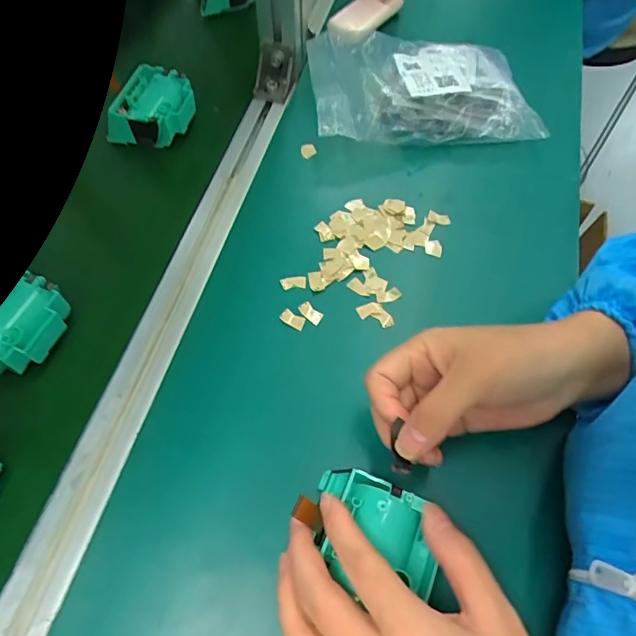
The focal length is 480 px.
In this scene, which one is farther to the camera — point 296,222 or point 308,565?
point 296,222

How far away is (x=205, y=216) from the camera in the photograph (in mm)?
436

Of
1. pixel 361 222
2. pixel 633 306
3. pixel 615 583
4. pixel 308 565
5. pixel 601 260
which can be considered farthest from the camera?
pixel 361 222

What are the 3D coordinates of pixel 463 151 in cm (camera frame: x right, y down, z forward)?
(14.0, -16.0, 46.4)

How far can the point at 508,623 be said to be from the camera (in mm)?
226

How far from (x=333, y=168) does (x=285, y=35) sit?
14.4 centimetres

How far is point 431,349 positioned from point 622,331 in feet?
0.383

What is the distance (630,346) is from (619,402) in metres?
0.057

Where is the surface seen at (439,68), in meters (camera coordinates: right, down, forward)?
(0.114, -0.234, 0.451)

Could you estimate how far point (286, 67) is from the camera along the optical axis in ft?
1.599

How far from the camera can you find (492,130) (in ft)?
1.503

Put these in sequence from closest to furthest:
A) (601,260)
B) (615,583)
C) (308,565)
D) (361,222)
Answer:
1. (615,583)
2. (308,565)
3. (601,260)
4. (361,222)

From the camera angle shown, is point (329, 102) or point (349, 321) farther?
point (329, 102)

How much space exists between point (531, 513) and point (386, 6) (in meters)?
0.504

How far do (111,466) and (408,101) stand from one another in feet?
1.294

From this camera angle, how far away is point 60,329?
14.14 inches

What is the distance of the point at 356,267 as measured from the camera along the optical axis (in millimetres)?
405

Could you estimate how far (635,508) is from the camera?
0.728 ft

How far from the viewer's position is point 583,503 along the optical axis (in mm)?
246

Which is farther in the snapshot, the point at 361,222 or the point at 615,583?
the point at 361,222

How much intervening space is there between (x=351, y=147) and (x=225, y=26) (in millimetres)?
244

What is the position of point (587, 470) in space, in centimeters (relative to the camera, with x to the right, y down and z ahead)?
(14.4, 8.1, 25.7)

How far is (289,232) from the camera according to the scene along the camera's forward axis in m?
0.419
